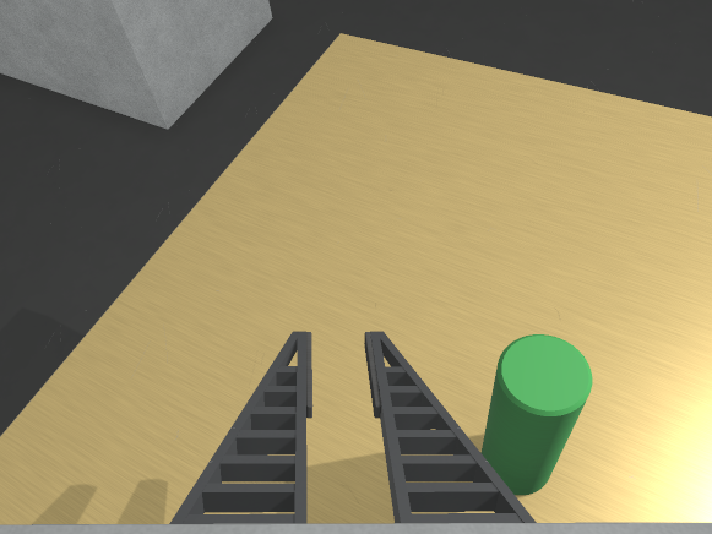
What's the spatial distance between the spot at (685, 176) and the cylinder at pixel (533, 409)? approximately 7 in
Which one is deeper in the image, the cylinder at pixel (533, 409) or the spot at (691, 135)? the spot at (691, 135)
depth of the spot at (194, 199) approximately 49 in
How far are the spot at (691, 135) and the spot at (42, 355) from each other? approximately 41 in
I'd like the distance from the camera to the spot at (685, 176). approximately 12 in
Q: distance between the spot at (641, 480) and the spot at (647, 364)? approximately 2 in
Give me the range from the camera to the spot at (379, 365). approximately 6 in
